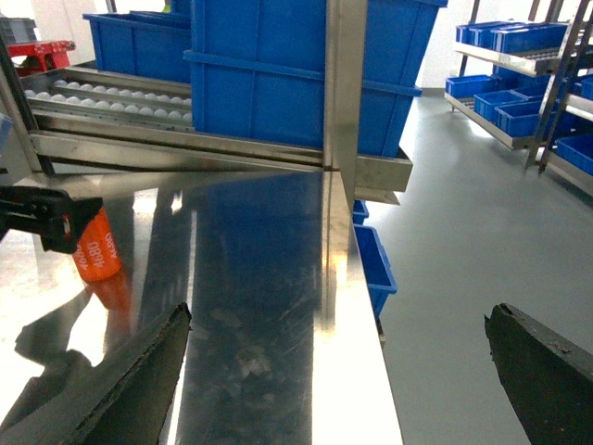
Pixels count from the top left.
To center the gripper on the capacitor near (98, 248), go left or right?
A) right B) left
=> B
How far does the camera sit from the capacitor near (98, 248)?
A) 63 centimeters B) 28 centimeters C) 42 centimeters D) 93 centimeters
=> C
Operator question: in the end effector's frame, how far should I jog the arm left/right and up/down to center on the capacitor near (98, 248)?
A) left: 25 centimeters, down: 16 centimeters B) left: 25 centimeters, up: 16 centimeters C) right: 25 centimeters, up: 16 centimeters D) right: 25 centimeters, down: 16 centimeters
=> A
